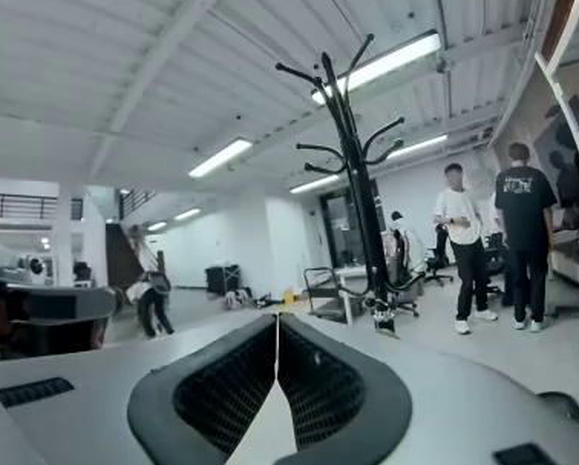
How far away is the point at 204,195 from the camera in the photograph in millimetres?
4767

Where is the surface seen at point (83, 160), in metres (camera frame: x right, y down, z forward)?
(-3.233, -1.043, 2.722)

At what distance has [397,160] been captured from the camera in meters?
4.786

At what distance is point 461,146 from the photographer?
4089 mm

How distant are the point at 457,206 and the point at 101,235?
263.50 inches

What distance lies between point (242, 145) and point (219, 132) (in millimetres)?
657

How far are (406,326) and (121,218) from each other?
6.717 m

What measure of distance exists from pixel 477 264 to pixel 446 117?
8.587 feet

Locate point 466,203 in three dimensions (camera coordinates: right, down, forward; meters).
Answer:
(1.833, -0.253, 2.070)

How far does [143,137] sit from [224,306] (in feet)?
12.437

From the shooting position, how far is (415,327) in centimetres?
254.0

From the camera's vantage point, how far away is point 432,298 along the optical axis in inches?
130.61

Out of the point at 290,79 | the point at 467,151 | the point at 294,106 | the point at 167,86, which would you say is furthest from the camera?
the point at 467,151

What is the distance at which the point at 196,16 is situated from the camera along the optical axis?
1019 mm

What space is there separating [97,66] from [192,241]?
4.617 m

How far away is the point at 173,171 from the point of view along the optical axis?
3833 mm

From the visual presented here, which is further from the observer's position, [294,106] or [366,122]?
[366,122]

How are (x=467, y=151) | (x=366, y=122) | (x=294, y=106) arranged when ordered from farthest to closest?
(x=467, y=151) > (x=366, y=122) > (x=294, y=106)

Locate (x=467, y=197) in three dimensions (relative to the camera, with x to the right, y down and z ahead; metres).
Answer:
(1.874, -0.318, 2.083)

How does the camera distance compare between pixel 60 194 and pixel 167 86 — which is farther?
pixel 60 194

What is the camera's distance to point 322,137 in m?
3.644

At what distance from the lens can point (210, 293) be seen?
5.468 metres

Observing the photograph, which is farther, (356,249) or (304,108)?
(356,249)
